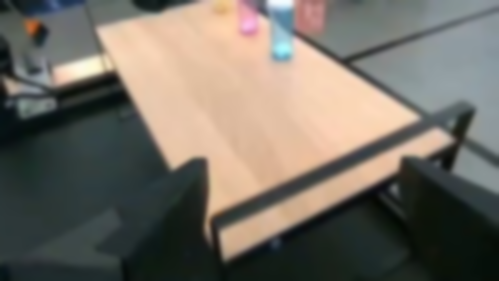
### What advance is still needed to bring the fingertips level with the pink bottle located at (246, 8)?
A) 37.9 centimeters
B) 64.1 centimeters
A)

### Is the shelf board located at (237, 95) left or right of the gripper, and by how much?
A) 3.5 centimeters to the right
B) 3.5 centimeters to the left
B)

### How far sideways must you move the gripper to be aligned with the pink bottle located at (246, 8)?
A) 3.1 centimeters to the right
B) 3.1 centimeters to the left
B)

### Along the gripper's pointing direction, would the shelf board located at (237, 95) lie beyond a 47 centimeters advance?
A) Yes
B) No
B)

